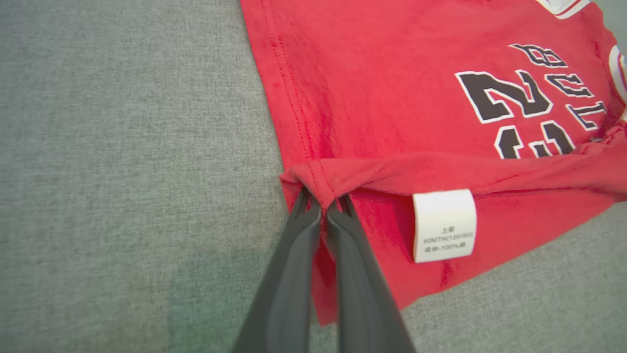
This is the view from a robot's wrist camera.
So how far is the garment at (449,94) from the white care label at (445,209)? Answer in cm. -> 10.1
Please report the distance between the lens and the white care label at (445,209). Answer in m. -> 0.103
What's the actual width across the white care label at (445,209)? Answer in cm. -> 2.8
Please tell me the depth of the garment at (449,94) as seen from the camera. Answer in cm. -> 16.6
